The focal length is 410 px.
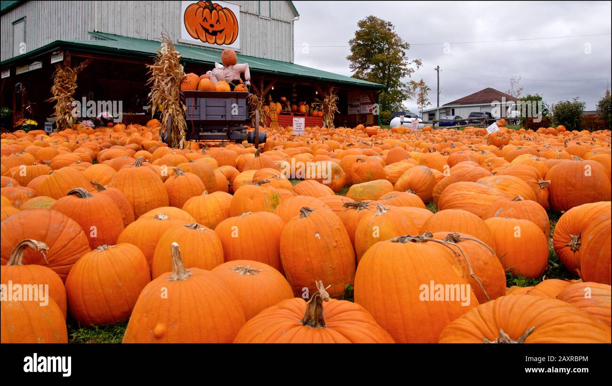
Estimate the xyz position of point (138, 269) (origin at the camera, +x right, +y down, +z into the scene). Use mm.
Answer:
(-952, 435, 2311)

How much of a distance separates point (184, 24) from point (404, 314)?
19.8m

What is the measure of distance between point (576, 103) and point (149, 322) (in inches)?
687

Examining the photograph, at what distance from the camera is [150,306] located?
5.37 feet

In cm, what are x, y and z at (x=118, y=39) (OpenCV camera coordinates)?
(-721, -592, 1565)

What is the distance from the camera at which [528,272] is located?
261 centimetres

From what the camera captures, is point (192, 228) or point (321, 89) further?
point (321, 89)

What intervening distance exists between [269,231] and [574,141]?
672 centimetres

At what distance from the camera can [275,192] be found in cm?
352

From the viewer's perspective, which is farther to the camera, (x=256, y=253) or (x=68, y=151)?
(x=68, y=151)

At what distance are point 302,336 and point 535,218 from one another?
225cm

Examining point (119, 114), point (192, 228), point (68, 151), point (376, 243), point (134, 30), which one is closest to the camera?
point (376, 243)

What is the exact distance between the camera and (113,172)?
424 centimetres

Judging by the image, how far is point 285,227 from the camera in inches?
95.3

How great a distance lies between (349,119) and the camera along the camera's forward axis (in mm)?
22266

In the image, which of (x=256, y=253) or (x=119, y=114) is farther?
(x=119, y=114)

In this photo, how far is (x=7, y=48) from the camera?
2255cm

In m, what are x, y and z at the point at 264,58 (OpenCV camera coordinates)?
(-2.30, -7.43, 22.45)

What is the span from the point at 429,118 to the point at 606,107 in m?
66.6

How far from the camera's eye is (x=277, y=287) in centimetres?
206

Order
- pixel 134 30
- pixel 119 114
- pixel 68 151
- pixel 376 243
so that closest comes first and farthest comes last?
pixel 376 243, pixel 68 151, pixel 119 114, pixel 134 30

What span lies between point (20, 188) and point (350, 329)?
297 centimetres

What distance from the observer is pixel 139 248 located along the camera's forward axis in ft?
8.17
